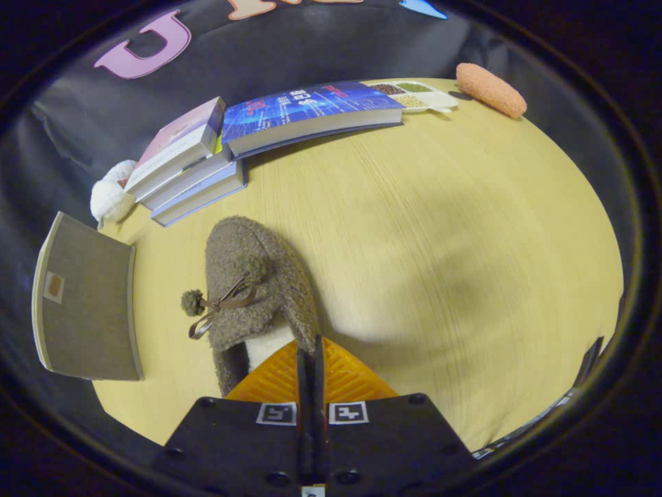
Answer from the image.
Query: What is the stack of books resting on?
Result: A wooden table
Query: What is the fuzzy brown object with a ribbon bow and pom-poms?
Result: It is a slipper.
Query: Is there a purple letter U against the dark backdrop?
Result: Yes, there is.
Query: How far is the brown fuzzy slipper at [252, 276] from where the picture was taken, in centimetres? Leave out the unit.
Result: 15.7
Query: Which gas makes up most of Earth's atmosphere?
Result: Nitrogen
Query: What's the depth of the wooden table at [452, 241] in this frame, in centimetres? Leave out the unit.
Result: 20.0
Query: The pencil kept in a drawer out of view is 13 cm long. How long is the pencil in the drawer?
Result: 13 cm
